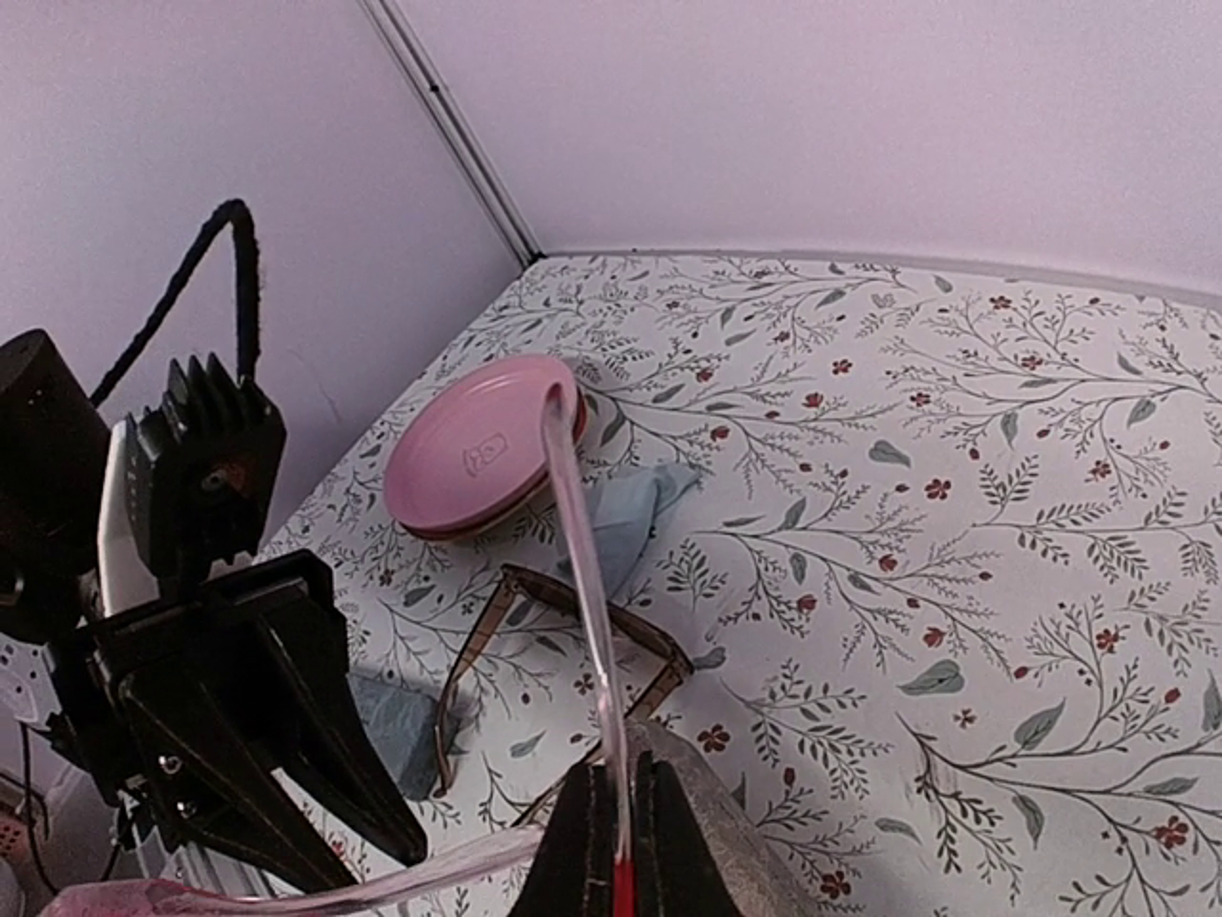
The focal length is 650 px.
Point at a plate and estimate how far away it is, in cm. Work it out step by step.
Location: (464, 463)
Endpoints: (396, 519), (572, 372)
Apparent size = sqrt((572 - 396)^2 + (519 - 372)^2) = 229 px
Physical size: about 19.5 cm
Distance from the camera = focal length * physical size / apparent size = 650 * 19.5 / 229 = 55.3 cm
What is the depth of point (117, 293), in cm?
54.5
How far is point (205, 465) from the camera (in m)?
0.125
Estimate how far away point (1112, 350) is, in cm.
36.6
